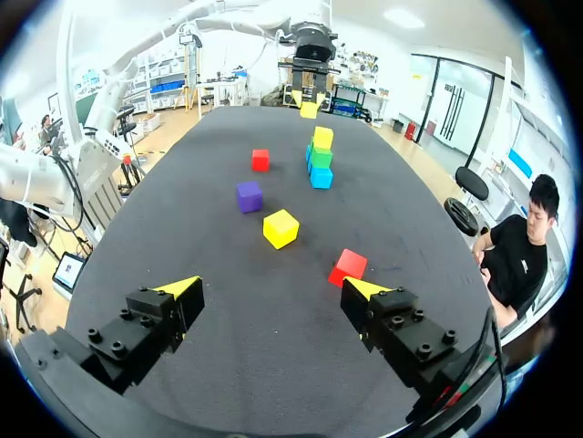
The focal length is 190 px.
**Which side of the purple cube at pixel [250, 195] is the red cube at pixel [351, 265] on, left or right?**
Right.

**Always grabbing the rightmost remaining item in view, which of the red cube at pixel [351, 265] or the purple cube at pixel [250, 195] gets picked second?**
The purple cube.

